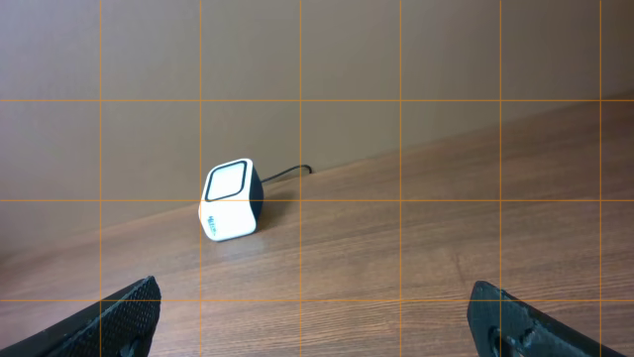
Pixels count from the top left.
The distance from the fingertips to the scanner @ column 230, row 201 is 43 cm.
